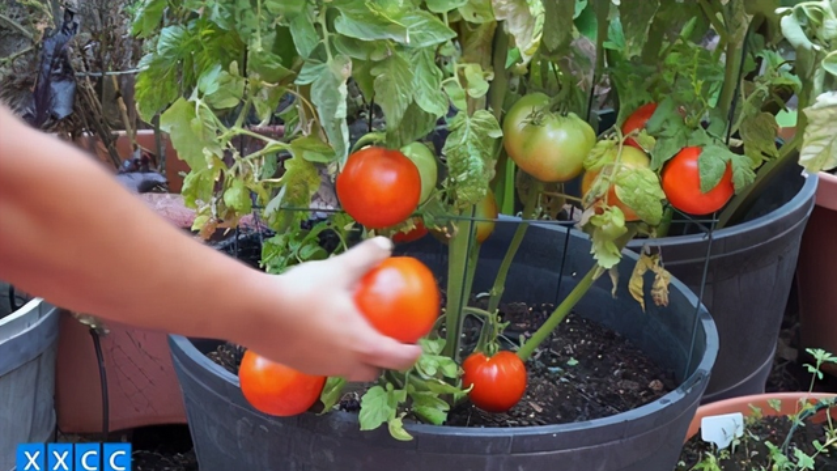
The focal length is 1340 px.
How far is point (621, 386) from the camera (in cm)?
133.4
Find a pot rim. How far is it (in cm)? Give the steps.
Position in the image: (518, 432)
Endpoints: (173, 346), (710, 369)
Apparent size = √((710 − 173)² + (369 − 346)²) = 537 px
Physical size ≈ 47.1 cm
Distance = focal length × physical size / apparent size = 1340 × 47.1 / 537 = 117.5 cm
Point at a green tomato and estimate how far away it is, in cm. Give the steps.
Position in the image: (546, 140)
Endpoints: (508, 113), (582, 165)
Apparent size = √((582 − 508)² + (165 − 113)²) = 90 px
Physical size ≈ 7.5 cm
Distance = focal length × physical size / apparent size = 1340 × 7.5 / 90 = 111.7 cm
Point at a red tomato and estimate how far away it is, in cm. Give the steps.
Position in the image: (277, 386)
Endpoints: (238, 373), (317, 399)
Apparent size = √((317 − 238)² + (399 − 373)²) = 83 px
Physical size ≈ 6.7 cm
Distance = focal length × physical size / apparent size = 1340 × 6.7 / 83 = 108.2 cm
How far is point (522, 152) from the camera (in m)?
1.114
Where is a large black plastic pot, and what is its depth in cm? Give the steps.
Position in the image: (747, 279)
Endpoints: (716, 399), (786, 166)
Apparent size = √((786 − 716)² + (399 − 166)²) = 243 px
Physical size ≈ 27.9 cm
Distance = focal length × physical size / apparent size = 1340 × 27.9 / 243 = 153.9 cm
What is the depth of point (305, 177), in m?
1.110
